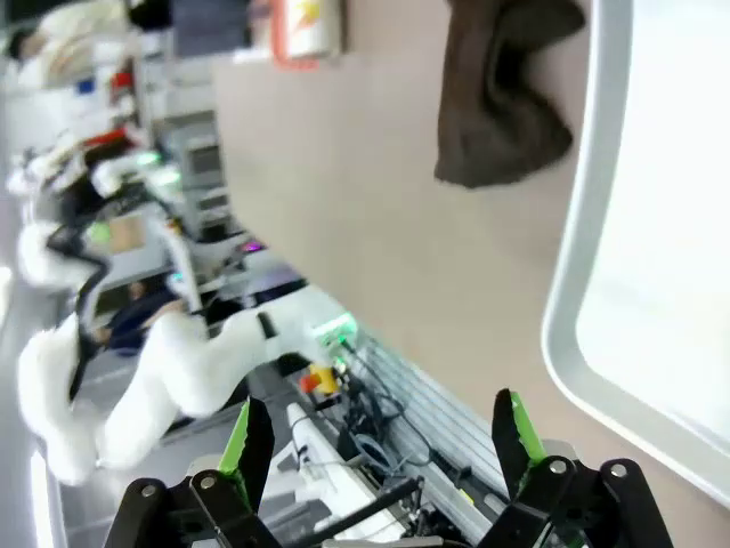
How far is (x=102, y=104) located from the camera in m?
4.34

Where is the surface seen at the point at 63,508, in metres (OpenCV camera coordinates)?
(-2.334, 1.751, 2.254)

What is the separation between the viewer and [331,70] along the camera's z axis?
0.42 meters

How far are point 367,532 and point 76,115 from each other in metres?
5.72

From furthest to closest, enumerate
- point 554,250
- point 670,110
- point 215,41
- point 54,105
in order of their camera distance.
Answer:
point 54,105
point 215,41
point 554,250
point 670,110

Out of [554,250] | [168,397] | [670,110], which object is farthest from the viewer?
[168,397]

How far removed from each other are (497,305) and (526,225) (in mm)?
78

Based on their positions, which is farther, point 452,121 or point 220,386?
point 220,386

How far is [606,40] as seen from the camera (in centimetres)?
17.2

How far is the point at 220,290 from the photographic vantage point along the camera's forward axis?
240.8 centimetres

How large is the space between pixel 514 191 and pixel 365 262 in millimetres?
233

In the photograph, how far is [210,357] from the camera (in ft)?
2.19

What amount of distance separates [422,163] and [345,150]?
12.5cm

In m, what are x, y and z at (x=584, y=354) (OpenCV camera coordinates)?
(0.157, 0.052, 0.267)

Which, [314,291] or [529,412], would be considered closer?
[529,412]

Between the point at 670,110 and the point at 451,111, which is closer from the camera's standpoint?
the point at 670,110

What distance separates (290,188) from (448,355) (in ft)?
1.13

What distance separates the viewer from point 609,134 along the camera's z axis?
0.658 feet

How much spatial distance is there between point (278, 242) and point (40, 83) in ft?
18.16

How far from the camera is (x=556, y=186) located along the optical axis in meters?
0.26

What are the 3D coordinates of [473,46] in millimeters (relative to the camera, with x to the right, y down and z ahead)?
(67, -146, 224)

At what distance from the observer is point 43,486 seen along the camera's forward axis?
2.19 m

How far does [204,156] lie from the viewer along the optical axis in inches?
81.67
